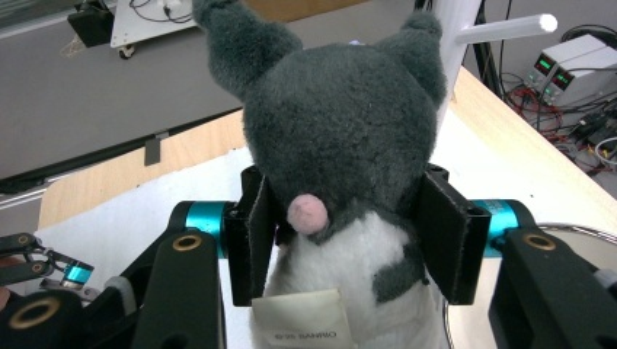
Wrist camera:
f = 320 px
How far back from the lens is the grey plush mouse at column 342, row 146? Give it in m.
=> ~0.083 metres
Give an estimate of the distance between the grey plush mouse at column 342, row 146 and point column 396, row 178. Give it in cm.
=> ~1.9 centimetres
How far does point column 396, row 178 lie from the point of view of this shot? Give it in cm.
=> ~8.8 centimetres
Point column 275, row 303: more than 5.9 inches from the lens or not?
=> no
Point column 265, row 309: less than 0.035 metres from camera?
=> no
